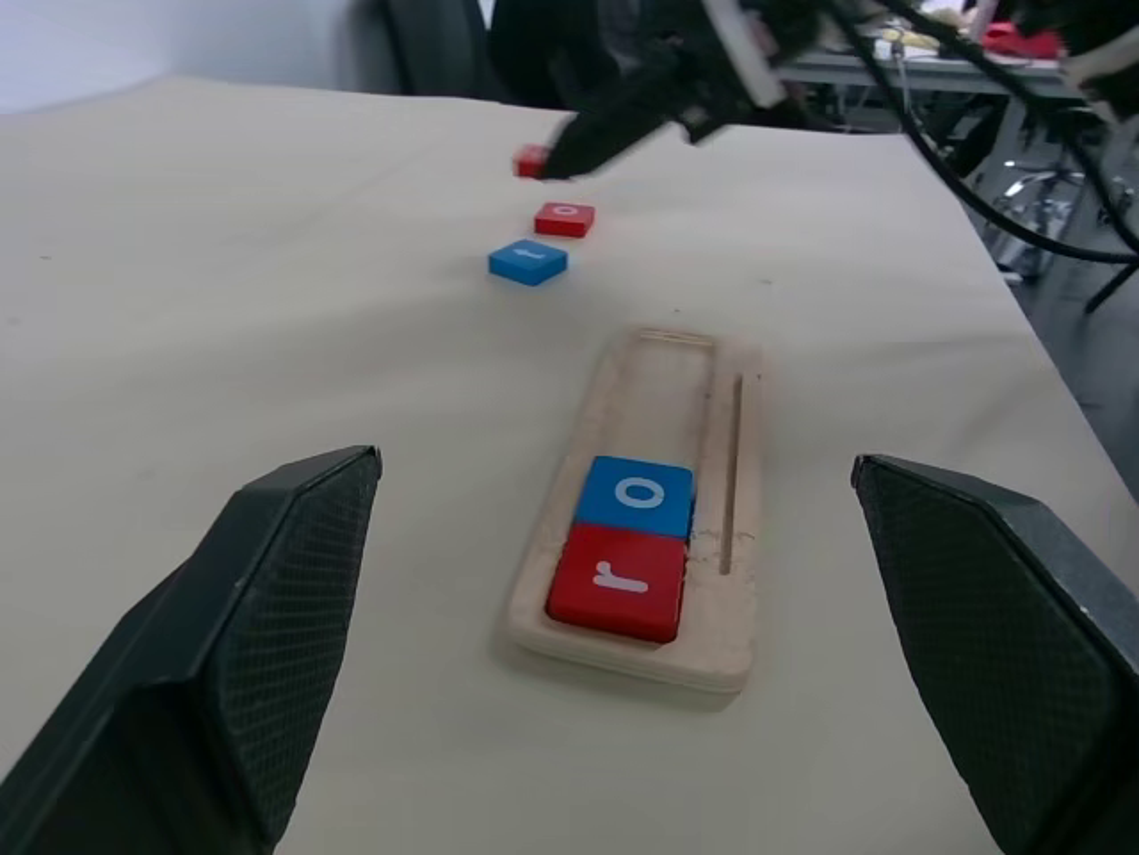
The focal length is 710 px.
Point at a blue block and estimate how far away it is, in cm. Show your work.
Location: (646, 497)
Endpoints: (584, 486), (691, 504)
Span in the image = sqrt((691 - 584)^2 + (504 - 486)^2) = 109 px
Physical span ≈ 3.2 cm
Depth = focal length * physical span / span in the image = 710 * 3.2 / 109 = 20.8 cm
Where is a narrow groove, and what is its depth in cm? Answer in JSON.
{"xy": [737, 387], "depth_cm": 28.9}
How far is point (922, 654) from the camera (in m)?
0.084
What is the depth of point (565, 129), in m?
0.316
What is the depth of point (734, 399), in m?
0.280
